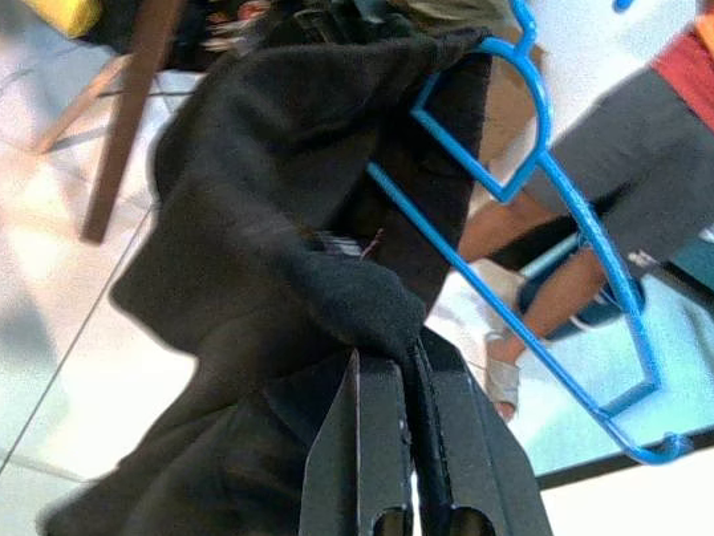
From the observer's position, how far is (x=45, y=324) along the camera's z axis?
0.951 meters

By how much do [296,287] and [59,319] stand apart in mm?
1015

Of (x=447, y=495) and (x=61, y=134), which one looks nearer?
(x=447, y=495)

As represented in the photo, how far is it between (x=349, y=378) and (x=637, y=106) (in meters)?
1.155

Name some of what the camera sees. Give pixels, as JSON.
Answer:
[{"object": "garment", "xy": [278, 276]}]

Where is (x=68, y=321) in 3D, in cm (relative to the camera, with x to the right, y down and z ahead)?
(-53.3, 9.9, 97.3)

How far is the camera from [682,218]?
1.099 meters

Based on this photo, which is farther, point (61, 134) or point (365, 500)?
point (61, 134)

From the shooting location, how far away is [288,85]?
161 mm

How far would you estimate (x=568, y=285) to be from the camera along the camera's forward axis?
4.279 ft

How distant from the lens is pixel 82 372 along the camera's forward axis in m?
0.940

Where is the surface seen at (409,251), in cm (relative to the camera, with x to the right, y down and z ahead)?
(2.1, -0.7, 21.4)

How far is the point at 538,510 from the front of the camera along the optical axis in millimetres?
70

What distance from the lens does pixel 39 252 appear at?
1010 millimetres

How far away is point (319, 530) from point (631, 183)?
122.5 cm

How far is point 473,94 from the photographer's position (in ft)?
0.697

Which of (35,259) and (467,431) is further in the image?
(35,259)
